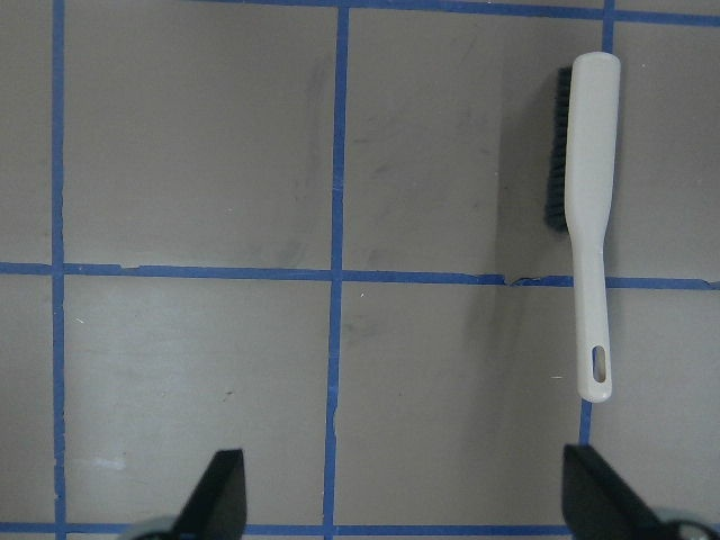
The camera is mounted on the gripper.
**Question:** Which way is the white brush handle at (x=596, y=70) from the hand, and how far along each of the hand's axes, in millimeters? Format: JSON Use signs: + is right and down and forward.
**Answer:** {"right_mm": 175, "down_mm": -194, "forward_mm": 273}

